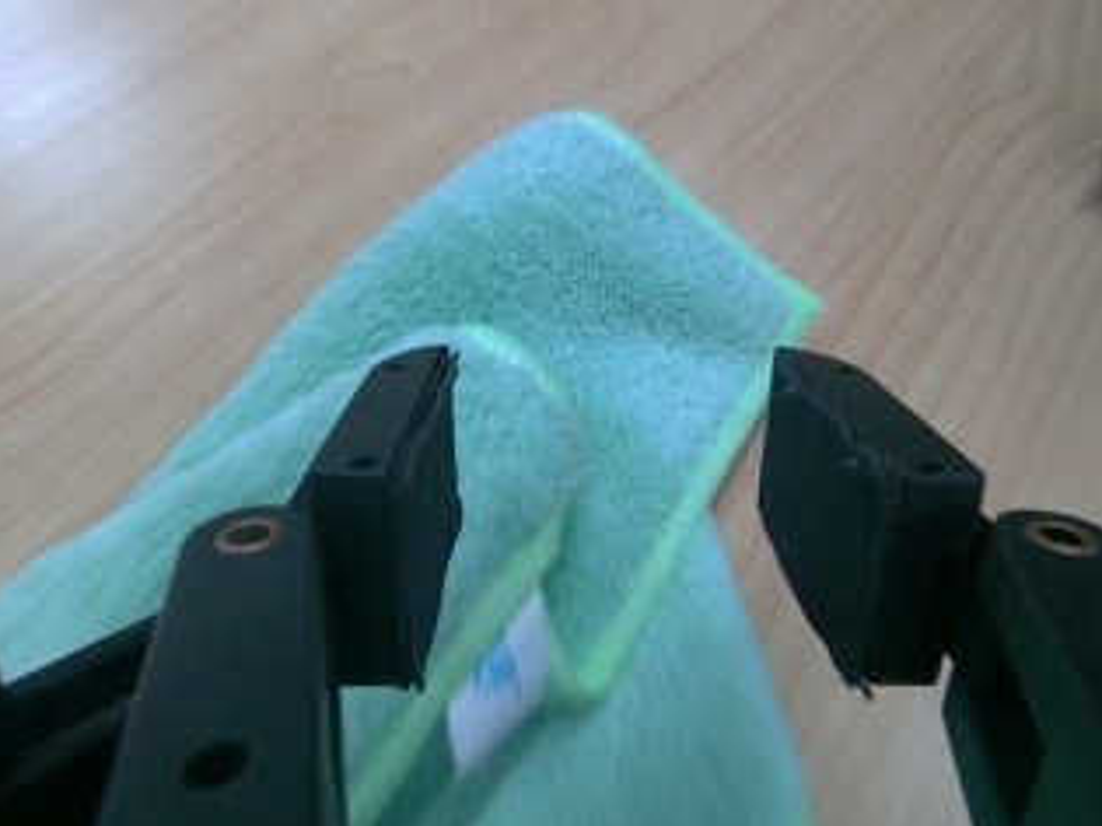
the small white care label estimated length	29 millimeters.
estimated width of the small white care label	14 millimeters.
